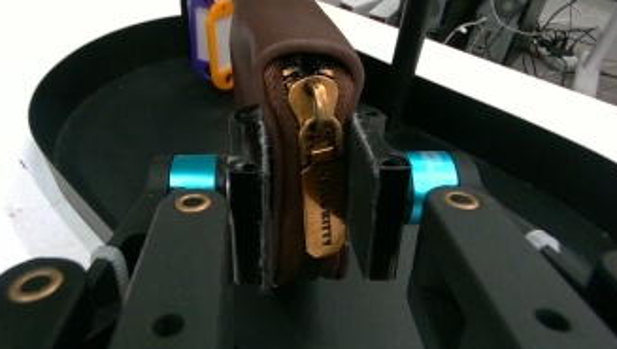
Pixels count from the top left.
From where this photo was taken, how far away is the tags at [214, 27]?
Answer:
19.6 cm.
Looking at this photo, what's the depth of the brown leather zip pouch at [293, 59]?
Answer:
10.3 cm.
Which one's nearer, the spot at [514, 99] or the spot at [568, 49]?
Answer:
The spot at [514, 99].
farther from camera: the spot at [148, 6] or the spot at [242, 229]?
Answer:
The spot at [148, 6].
